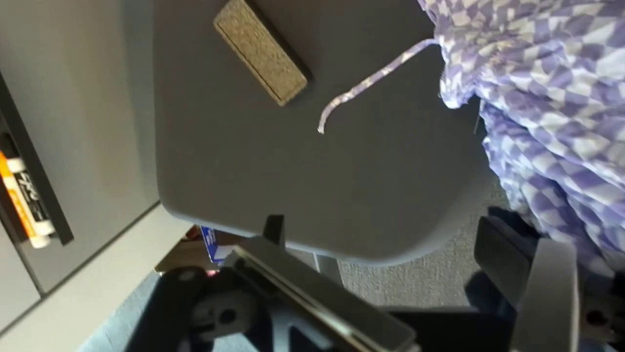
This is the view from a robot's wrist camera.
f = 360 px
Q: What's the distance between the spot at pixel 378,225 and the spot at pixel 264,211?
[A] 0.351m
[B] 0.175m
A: B
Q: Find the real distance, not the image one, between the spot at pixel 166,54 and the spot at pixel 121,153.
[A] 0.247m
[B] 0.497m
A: A
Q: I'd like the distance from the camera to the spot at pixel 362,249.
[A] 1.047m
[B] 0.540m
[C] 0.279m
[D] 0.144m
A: B
